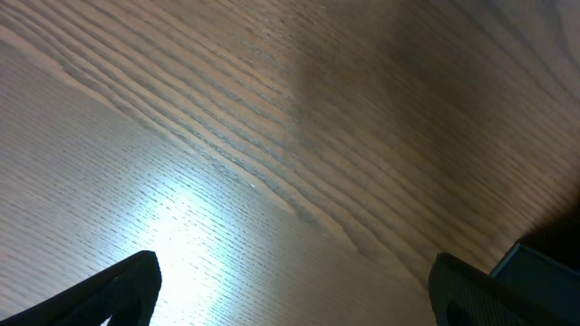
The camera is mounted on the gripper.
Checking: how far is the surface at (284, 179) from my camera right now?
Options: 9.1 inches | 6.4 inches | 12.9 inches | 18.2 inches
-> 9.1 inches
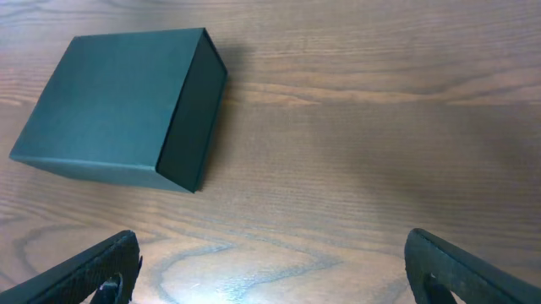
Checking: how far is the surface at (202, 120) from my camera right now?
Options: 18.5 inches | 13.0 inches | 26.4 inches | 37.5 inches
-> 13.0 inches
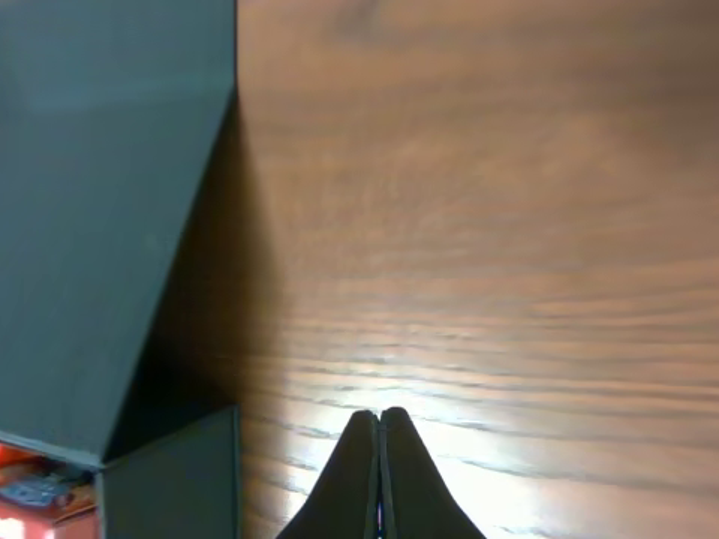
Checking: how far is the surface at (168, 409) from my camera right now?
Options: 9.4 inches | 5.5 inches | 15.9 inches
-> 9.4 inches
